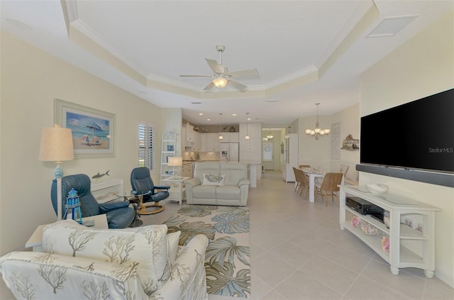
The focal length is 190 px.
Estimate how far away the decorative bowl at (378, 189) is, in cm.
254.7
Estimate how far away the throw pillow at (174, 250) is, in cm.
131.2
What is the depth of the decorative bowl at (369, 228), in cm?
271.1
